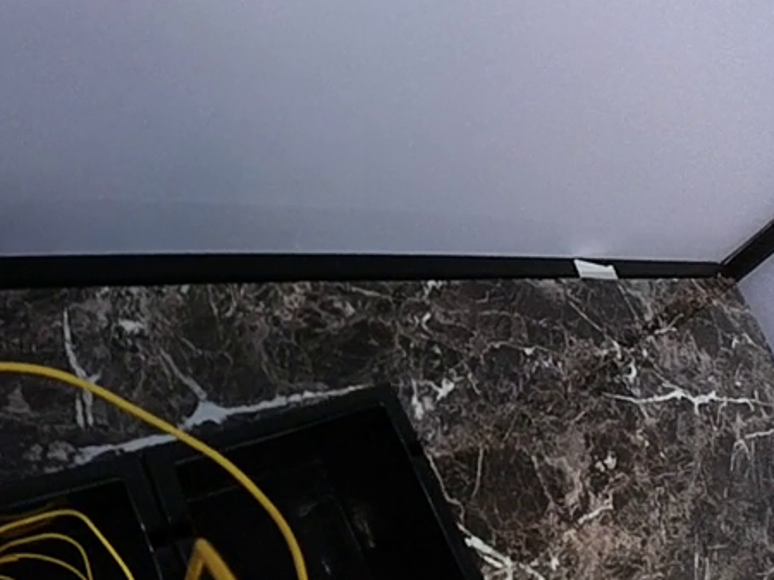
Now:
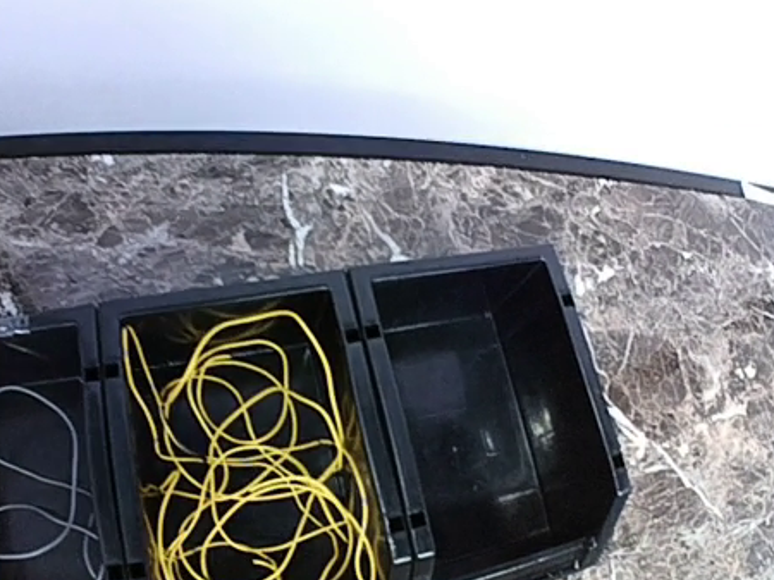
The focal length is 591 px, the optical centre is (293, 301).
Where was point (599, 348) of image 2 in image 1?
[447, 475]
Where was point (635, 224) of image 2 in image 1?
[471, 326]
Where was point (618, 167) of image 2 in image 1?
[445, 262]
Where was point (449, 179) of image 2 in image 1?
[258, 301]
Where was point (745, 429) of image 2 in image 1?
[614, 523]
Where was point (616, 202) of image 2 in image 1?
[447, 304]
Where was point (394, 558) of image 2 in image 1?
out of view
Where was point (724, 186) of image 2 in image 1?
[558, 267]
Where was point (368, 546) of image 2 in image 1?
out of view
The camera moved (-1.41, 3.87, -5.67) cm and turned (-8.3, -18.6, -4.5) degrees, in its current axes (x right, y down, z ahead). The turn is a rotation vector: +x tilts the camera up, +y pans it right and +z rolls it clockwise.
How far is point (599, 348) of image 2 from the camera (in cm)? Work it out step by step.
Match in image 1: (447, 475)
Lens distortion: too large to triangulate
Depth ≈ 37.1 cm
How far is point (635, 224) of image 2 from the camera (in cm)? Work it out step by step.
Match in image 1: (471, 326)
Lens distortion: too large to triangulate
Depth ≈ 41.7 cm
